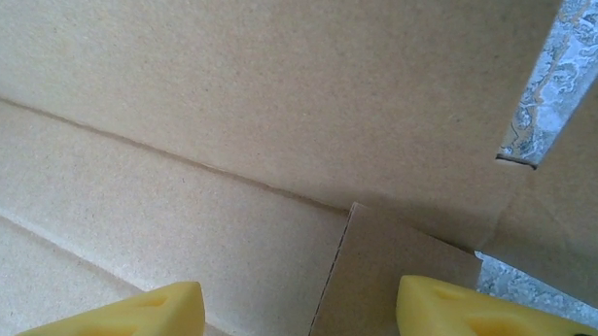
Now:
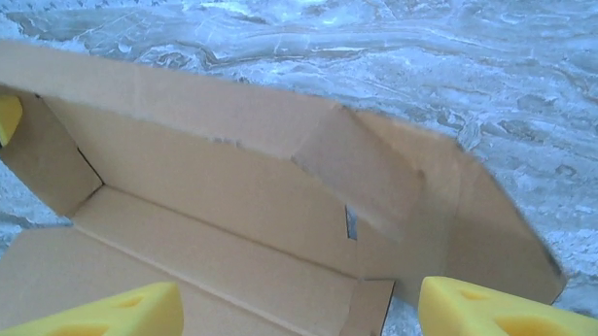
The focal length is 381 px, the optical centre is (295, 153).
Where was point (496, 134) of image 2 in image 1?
out of view
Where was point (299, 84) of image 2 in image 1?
out of view
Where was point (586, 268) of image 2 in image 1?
out of view
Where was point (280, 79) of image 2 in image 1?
out of view
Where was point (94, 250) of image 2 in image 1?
out of view
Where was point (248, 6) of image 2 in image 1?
out of view
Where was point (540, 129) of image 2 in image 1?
out of view
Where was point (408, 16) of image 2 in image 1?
out of view
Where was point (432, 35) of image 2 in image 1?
out of view
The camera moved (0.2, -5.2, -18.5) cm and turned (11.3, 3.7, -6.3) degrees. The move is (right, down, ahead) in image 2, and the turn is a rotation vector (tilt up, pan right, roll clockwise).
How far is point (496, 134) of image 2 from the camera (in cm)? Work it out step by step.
Same point in image 1: out of view, so can't triangulate
Depth by eye ≈ 35.4 cm
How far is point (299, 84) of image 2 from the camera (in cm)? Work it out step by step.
Same point in image 1: out of view, so can't triangulate
Depth by eye ≈ 44.1 cm
